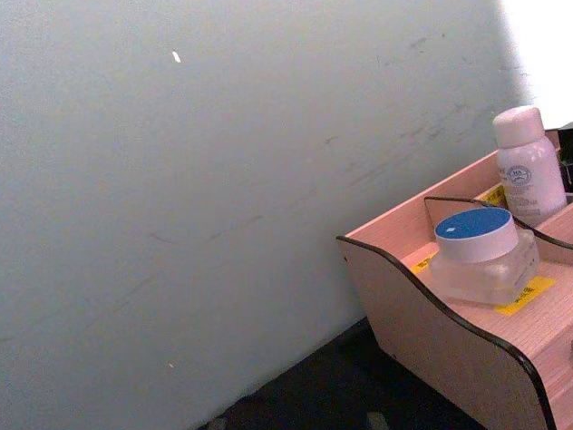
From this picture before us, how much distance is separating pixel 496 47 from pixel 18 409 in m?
0.79

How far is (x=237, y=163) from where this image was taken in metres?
0.43

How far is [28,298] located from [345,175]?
39.3 centimetres

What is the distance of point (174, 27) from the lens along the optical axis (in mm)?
384

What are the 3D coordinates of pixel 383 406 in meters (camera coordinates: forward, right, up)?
(0.395, 0.108, -0.212)

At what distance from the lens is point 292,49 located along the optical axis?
43.1 centimetres

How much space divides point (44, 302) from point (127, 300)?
82 millimetres

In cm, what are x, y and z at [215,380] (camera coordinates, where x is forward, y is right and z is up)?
(46.1, -9.2, -21.3)

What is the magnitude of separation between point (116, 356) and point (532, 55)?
0.74 metres

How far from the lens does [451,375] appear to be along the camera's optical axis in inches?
13.06

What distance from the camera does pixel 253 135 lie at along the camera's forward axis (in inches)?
16.92

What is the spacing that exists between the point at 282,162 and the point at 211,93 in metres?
0.12

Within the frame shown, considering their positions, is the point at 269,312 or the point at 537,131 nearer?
the point at 537,131

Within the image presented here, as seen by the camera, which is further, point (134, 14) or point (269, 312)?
point (269, 312)

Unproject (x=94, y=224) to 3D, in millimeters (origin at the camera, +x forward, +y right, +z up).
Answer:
(386, -208, -10)

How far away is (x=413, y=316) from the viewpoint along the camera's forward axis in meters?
0.34

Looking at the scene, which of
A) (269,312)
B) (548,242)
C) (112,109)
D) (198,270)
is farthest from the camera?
(269,312)

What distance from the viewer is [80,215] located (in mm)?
380

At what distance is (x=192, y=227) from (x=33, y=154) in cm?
17.5

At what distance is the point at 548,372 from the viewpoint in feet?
0.93

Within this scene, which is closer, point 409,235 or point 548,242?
point 548,242

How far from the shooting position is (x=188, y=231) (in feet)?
1.38

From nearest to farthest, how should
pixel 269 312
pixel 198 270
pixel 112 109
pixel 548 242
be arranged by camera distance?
pixel 548 242
pixel 112 109
pixel 198 270
pixel 269 312
